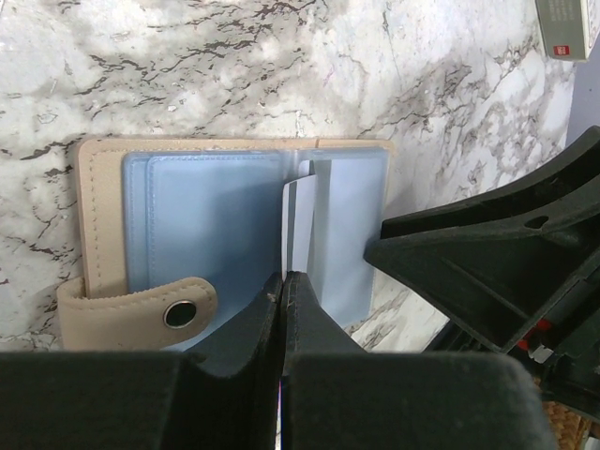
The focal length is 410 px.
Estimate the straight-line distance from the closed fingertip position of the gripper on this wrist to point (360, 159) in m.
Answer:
0.079

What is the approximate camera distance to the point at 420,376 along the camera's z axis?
32 millimetres

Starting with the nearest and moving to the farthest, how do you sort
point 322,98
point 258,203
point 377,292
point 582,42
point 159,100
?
point 159,100
point 258,203
point 322,98
point 377,292
point 582,42

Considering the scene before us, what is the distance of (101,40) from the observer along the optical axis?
115mm

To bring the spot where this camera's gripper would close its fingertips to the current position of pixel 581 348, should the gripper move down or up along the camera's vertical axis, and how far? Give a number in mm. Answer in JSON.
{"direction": "down", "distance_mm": 34}

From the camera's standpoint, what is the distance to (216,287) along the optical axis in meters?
0.152

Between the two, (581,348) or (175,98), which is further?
(581,348)

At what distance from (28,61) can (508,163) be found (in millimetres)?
382

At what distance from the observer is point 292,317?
98 mm

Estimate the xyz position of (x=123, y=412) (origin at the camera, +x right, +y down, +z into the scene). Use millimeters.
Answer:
(-13, 14, 31)

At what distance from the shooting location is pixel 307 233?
0.181 m

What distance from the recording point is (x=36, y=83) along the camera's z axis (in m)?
0.106

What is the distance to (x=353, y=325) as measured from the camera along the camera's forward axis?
0.246 meters

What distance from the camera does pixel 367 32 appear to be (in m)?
0.195

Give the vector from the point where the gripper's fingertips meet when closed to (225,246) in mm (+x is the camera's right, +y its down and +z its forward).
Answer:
(-22, -13, 2)

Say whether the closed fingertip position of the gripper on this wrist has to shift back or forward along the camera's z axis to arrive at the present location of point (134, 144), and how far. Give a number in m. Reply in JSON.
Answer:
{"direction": "back", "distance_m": 0.023}

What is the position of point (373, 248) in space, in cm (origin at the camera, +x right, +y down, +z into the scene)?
(3.8, 1.2, 20.9)

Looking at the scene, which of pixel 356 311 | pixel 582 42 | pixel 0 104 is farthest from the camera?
pixel 582 42

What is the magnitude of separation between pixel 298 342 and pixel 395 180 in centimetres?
17.7

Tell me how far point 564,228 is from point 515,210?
0.039 m

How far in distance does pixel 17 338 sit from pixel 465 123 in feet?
0.945

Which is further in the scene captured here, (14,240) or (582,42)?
(582,42)

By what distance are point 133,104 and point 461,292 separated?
165 mm

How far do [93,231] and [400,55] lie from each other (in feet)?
0.581

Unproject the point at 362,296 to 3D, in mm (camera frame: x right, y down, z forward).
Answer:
(35, 40, 225)

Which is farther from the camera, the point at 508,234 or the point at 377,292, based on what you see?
the point at 377,292

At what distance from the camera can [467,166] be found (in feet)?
1.022
